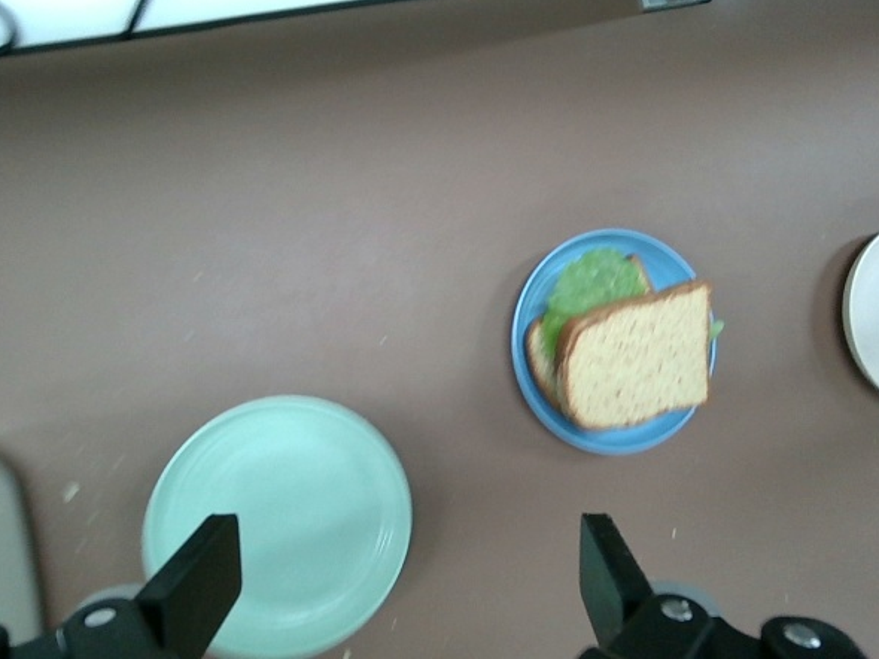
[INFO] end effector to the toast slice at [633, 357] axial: 31 centimetres
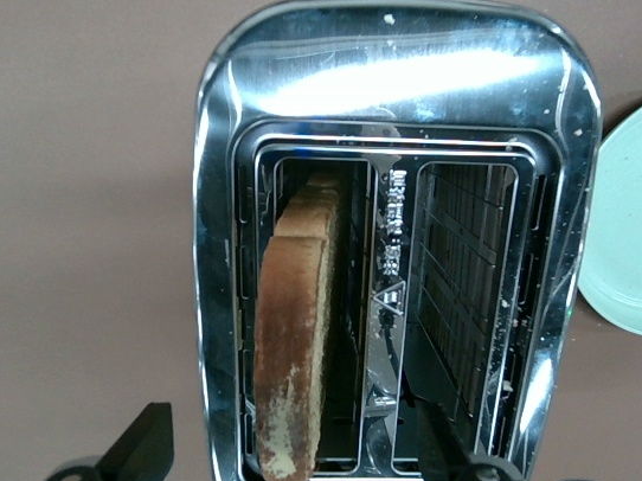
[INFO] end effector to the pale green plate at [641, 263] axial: 21 centimetres
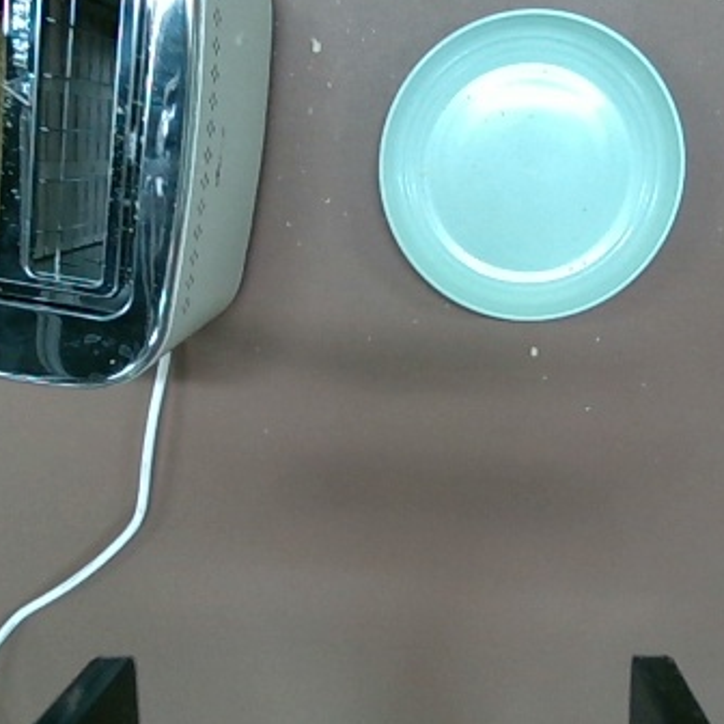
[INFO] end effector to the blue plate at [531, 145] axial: 41 centimetres
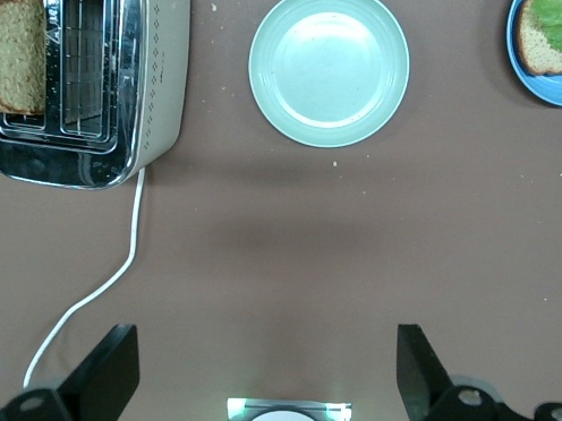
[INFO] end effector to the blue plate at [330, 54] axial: 41 centimetres
